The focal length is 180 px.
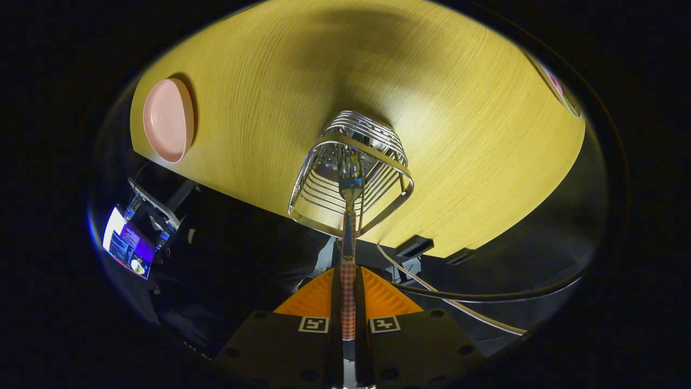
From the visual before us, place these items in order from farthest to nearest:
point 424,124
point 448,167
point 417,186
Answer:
point 417,186, point 448,167, point 424,124

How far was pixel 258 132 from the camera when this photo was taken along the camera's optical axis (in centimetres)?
20.6

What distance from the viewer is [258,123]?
0.194 m

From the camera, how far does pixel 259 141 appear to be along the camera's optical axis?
0.720 feet

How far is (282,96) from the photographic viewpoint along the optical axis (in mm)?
162

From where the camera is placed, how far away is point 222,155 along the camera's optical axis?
24.6 cm

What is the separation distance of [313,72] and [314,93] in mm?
30

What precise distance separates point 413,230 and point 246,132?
1.144ft

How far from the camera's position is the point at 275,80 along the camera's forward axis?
0.143 meters

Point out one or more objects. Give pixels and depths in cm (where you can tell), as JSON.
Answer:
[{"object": "wood table", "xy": [259, 81], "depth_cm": 14.3}, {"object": "wire cutlery holder", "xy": [326, 155]}]

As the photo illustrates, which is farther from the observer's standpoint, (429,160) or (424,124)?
(429,160)

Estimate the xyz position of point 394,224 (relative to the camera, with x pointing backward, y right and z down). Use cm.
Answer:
(-32.2, 8.4, 4.9)

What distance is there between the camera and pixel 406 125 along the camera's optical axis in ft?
0.546

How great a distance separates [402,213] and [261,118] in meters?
0.274

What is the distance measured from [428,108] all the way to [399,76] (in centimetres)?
4.8

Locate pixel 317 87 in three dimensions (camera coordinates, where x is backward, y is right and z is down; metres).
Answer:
(-0.149, -0.035, -0.139)

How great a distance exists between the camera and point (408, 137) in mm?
178

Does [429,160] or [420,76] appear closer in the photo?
[420,76]
